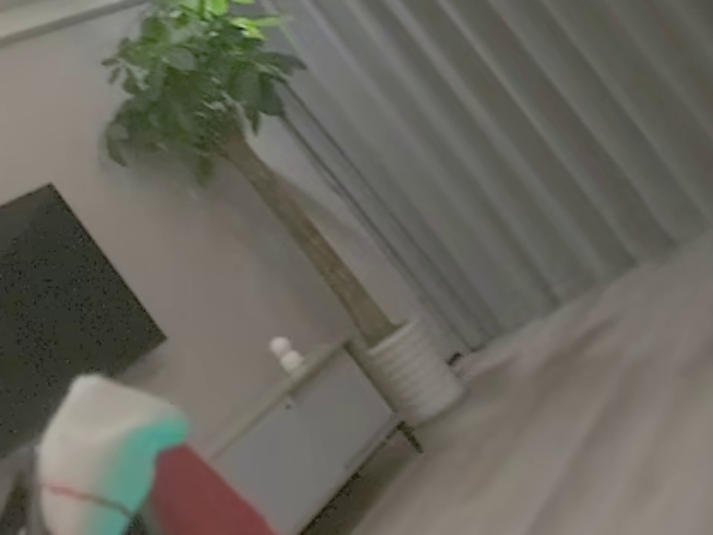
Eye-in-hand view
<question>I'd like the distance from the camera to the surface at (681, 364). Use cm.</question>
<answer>254.0</answer>
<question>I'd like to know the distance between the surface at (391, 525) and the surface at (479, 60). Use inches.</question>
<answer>79.0</answer>
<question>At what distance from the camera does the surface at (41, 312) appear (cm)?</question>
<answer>265.4</answer>
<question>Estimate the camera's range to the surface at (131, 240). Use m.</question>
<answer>3.172</answer>
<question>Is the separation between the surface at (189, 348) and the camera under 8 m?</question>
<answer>yep</answer>
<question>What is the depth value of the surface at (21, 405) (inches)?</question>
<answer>95.3</answer>
